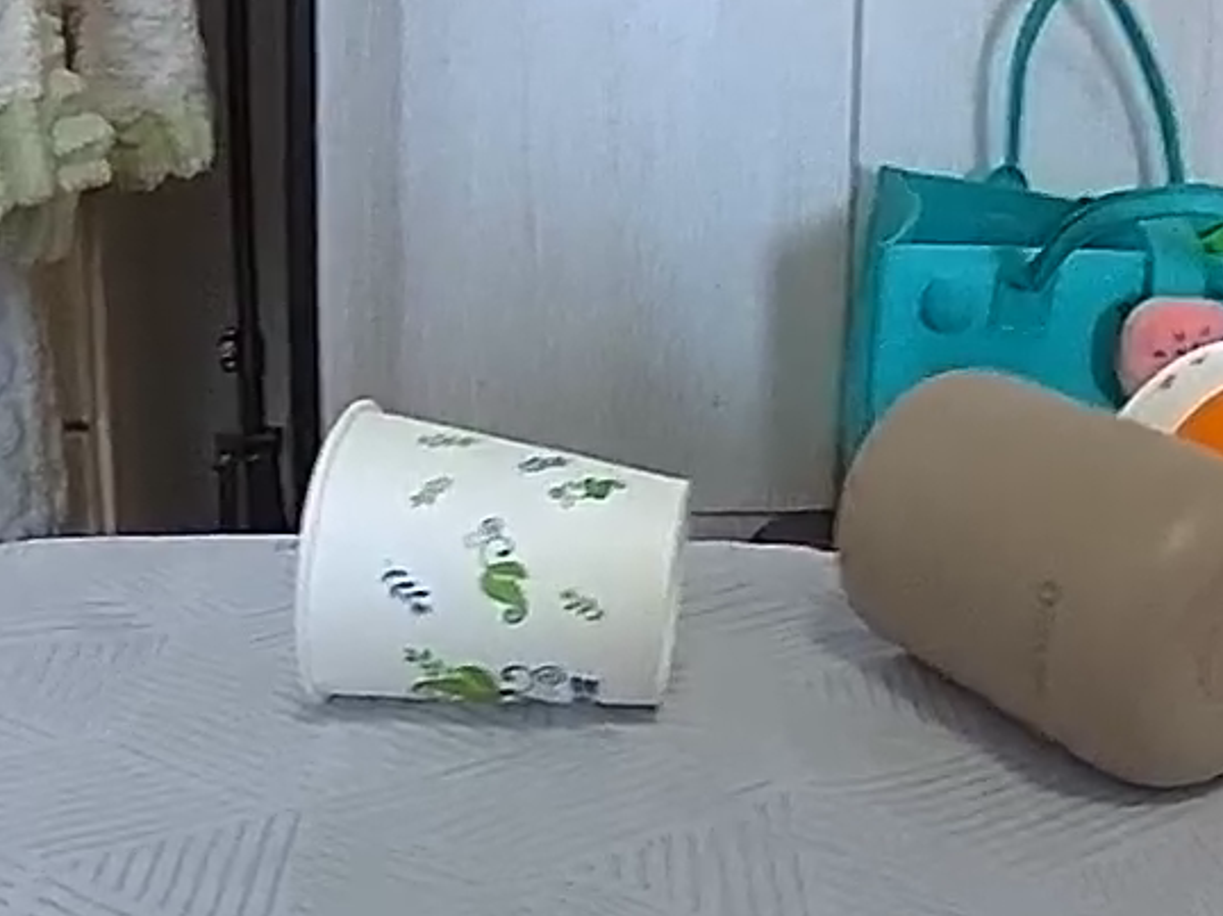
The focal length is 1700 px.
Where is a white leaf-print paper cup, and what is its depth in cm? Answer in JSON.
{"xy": [464, 569], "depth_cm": 37.0}
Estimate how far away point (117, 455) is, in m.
1.277
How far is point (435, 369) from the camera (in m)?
1.113
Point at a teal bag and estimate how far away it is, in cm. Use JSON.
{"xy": [980, 271], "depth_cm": 90.0}
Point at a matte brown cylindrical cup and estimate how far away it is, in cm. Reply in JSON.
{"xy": [1108, 580], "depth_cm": 34.2}
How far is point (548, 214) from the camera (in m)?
1.082
